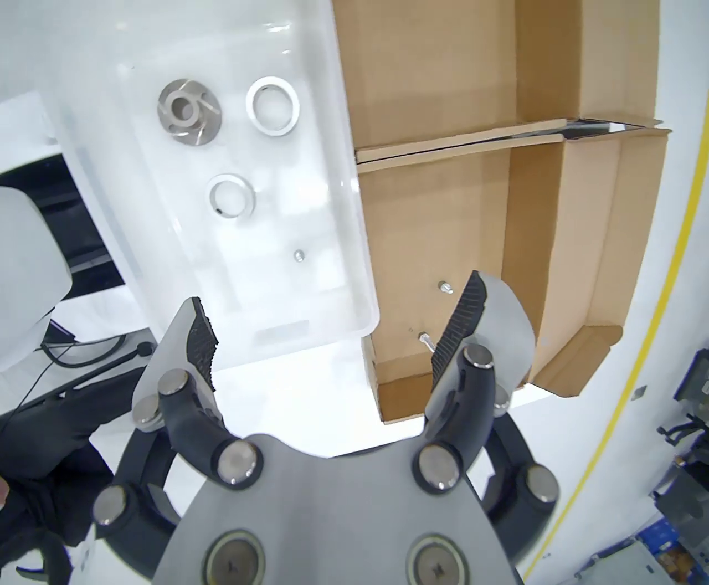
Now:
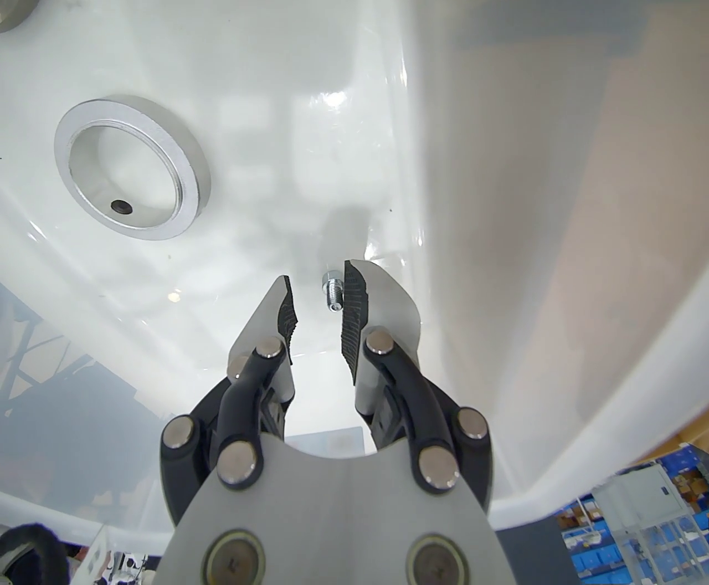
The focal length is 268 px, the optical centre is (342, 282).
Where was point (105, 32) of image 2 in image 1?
[232, 153]
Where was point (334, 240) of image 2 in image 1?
[300, 233]
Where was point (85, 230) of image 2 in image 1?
[194, 220]
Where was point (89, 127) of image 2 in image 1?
[220, 180]
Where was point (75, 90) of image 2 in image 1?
[215, 168]
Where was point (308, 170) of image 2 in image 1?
[292, 203]
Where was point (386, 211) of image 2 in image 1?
[321, 221]
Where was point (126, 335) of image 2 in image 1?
[186, 282]
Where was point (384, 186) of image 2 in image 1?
[320, 211]
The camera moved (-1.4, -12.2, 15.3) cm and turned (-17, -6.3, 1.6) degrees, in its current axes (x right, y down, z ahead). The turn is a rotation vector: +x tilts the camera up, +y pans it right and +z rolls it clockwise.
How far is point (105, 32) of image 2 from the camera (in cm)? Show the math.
In image 1: (232, 153)
Lens distortion: too large to triangulate
Estimated depth ≈ 7.3 cm
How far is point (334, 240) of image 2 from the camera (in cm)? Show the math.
In image 1: (300, 233)
Lens distortion: small
Without the rotation = (300, 233) rotated by (17, 6.3, -1.6) degrees = (325, 145)
Parallax in y = 145 - 240 = -95 px
Pixels from centre = 145 - 282 = -137 px
Depth = (focal length × move down - pixels from centre × move ahead) / parallax = (268 × (-12.2) - (-137) × 15.3) / (-95) = (-3269.6 - (-2096.1)) / (-95) = -1173.5 / (-95) = 12.4 cm
